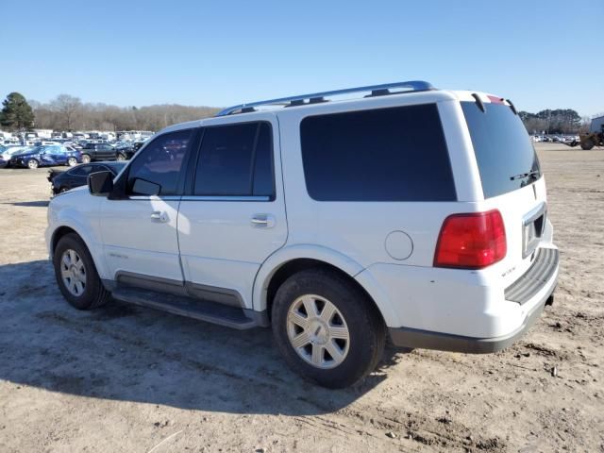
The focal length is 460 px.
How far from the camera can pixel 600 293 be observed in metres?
5.02

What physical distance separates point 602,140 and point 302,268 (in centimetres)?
5412

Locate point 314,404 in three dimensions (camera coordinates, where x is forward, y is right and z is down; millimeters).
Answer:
(3145, 87, 1216)

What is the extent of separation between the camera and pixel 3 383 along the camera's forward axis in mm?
3547

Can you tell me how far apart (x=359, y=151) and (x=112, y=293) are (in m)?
3.00

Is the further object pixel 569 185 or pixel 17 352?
pixel 569 185

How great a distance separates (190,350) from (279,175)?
1805 mm

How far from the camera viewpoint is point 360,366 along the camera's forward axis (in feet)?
10.2

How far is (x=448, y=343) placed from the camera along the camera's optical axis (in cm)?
280

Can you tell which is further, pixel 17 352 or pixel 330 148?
pixel 17 352

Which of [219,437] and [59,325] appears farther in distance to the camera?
[59,325]

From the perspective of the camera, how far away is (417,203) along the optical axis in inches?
109

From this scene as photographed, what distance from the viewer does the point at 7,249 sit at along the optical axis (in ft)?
26.9

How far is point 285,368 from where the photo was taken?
3.66 m

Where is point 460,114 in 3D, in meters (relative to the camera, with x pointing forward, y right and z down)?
(2.73, 0.94, -0.66)

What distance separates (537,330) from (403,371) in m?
1.50

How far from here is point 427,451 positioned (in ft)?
8.63

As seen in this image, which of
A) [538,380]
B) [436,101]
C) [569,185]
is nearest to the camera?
[436,101]

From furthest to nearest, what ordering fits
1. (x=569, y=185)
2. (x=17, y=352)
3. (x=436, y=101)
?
(x=569, y=185)
(x=17, y=352)
(x=436, y=101)

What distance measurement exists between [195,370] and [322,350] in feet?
3.58

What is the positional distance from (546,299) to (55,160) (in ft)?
127

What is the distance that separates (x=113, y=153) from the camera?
38.5 m

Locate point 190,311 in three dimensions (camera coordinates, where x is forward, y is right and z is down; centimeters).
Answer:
(390, -95, 72)
